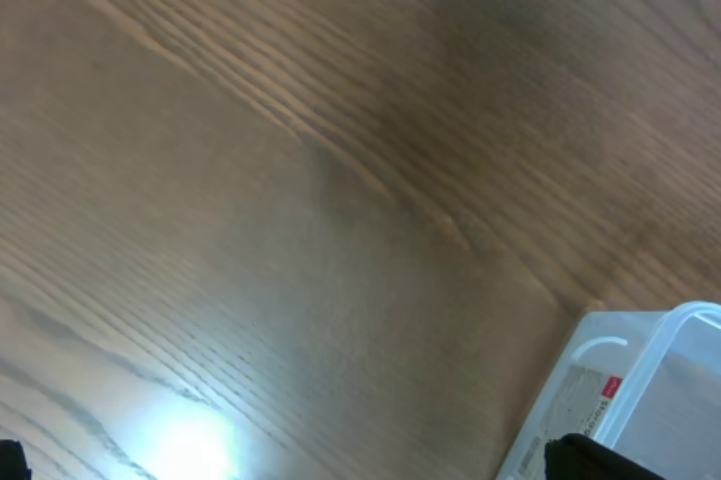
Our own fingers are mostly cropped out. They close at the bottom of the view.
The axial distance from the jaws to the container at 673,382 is 0.21 meters.
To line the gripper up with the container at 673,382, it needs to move 0.25 meters right.
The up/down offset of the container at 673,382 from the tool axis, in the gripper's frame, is 0.14 meters down.
